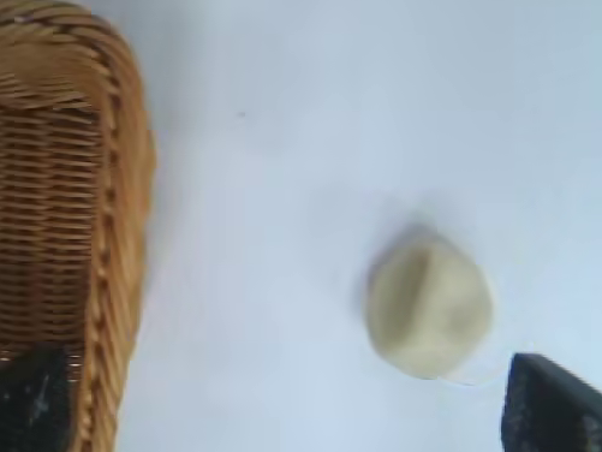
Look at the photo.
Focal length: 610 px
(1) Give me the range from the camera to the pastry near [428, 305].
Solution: 283 millimeters
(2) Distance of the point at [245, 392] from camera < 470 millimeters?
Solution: yes
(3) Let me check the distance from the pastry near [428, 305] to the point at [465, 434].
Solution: 79 millimeters
